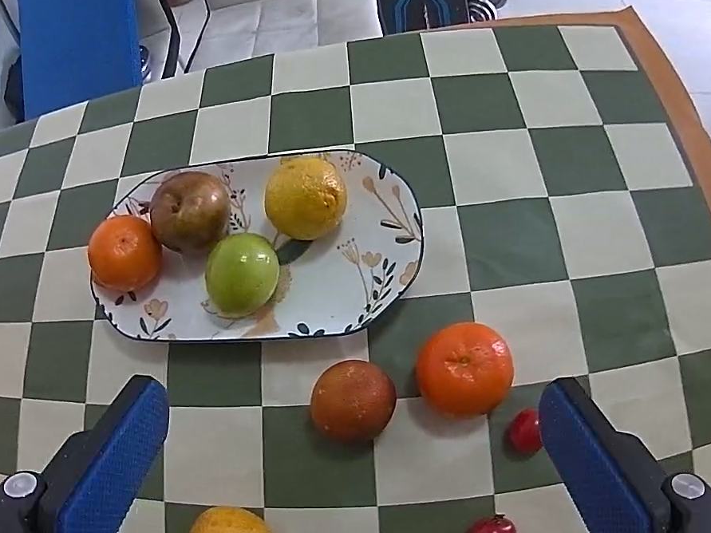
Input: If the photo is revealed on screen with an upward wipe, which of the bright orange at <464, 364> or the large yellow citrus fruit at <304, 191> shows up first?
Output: The bright orange.
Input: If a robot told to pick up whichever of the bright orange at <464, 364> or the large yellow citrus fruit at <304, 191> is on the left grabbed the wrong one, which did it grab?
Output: The bright orange.
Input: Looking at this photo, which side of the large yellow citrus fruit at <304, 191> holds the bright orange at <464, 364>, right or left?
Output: Right.
